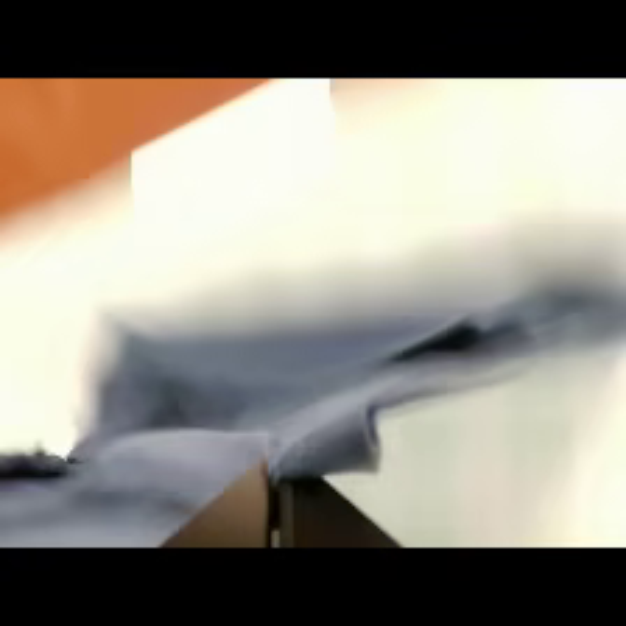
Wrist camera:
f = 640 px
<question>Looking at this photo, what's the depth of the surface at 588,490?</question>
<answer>It's about 41 centimeters away.</answer>
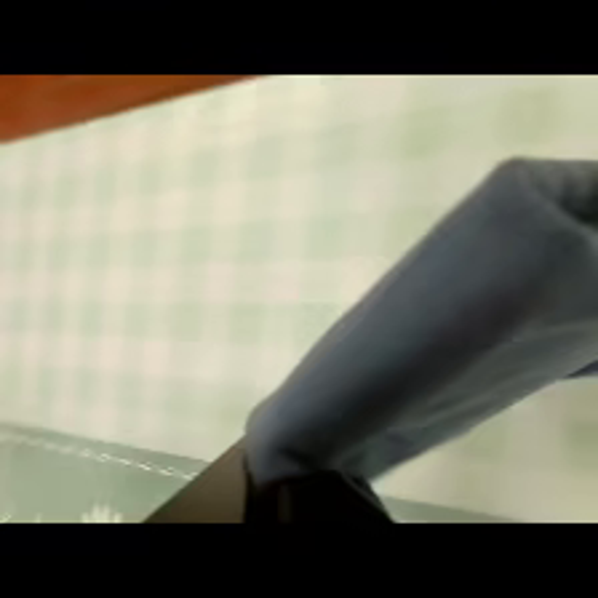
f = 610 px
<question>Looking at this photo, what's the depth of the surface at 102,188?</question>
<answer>It's about 73 centimeters away.</answer>
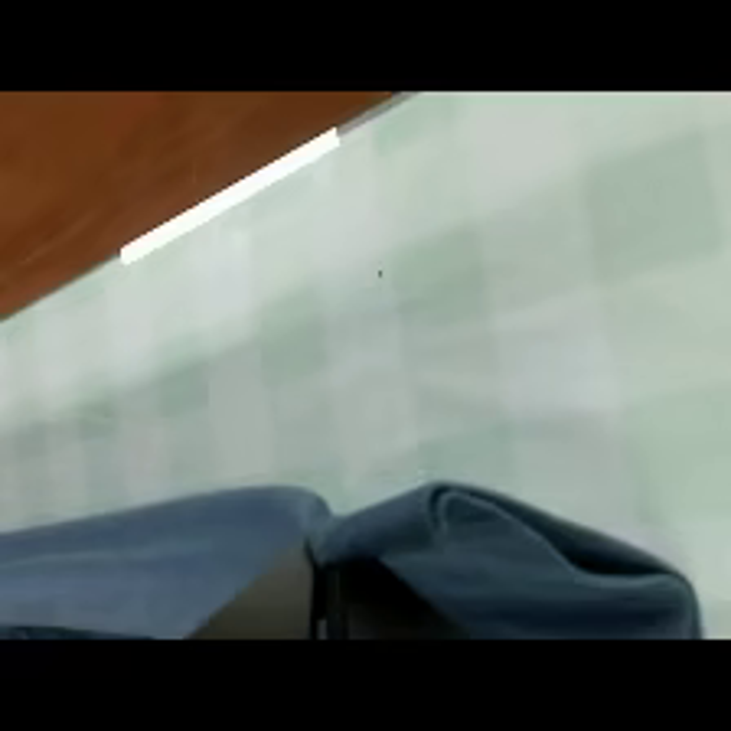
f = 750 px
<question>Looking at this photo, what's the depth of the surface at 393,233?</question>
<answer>It's about 30 centimeters away.</answer>
